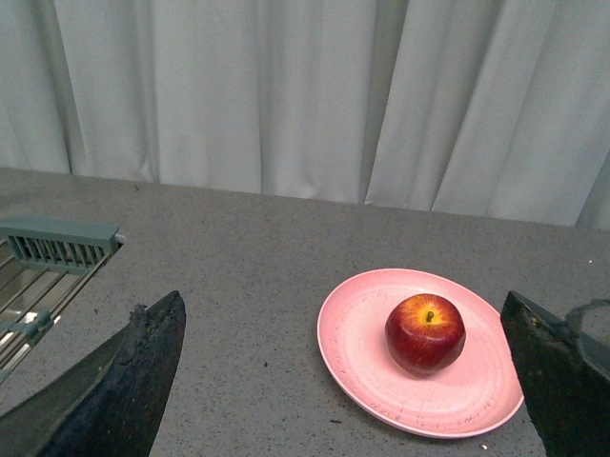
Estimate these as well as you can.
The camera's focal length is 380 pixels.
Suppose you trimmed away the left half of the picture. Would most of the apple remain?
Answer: Yes.
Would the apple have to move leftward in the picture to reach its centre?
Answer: Yes.
